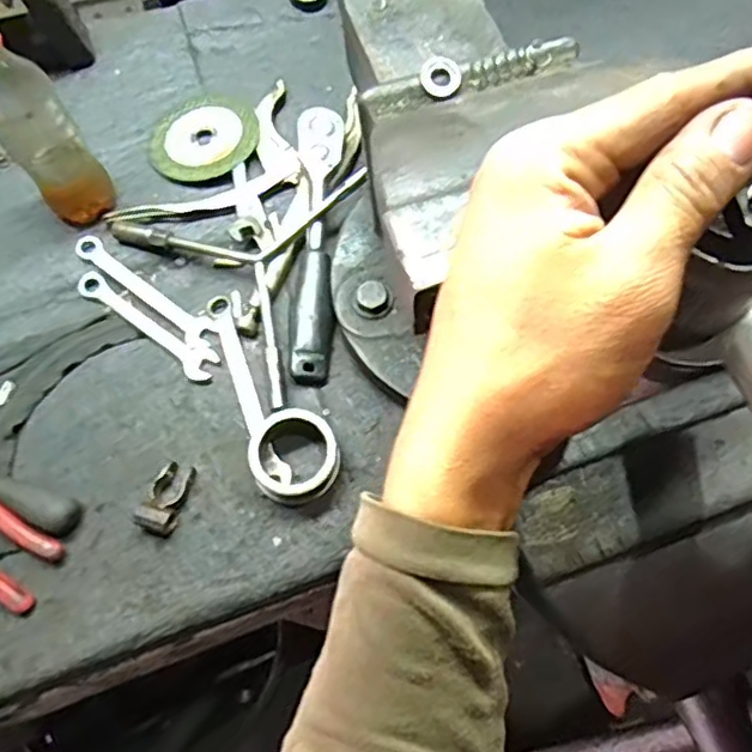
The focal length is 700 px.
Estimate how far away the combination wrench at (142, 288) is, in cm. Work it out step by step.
Opposite edges: (75, 246), (209, 345)
True size across the view ≈ 13.7 cm
Size in pixels = √((209 − 75)² + (345 − 246)²) = 167 px
Depth = focal length × true size ÷ size in pixels = 700 × 13.7 ÷ 167 = 57.4 cm
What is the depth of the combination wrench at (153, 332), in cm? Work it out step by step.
Opposite edges: (81, 277), (210, 381)
True size across the view ≈ 13.4 cm
Size in pixels = √((210 − 81)² + (381 − 277)²) = 166 px
Depth = focal length × true size ÷ size in pixels = 700 × 13.4 ÷ 166 = 56.5 cm
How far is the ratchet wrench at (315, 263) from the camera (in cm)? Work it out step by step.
Opposite edges: (322, 106), (311, 385)
True size across the view ≈ 23.4 cm
Size in pixels = √((322 − 311)² + (385 − 106)²) = 279 px
Depth = focal length × true size ÷ size in pixels = 700 × 23.4 ÷ 279 = 58.7 cm
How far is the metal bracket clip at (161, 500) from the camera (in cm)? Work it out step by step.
Opposite edges: (177, 463), (147, 533)
True size across the view ≈ 5.6 cm
Size in pixels = √((177 − 147)² + (533 − 463)²) = 76 px
Depth = focal length × true size ÷ size in pixels = 700 × 5.6 ÷ 76 = 51.6 cm
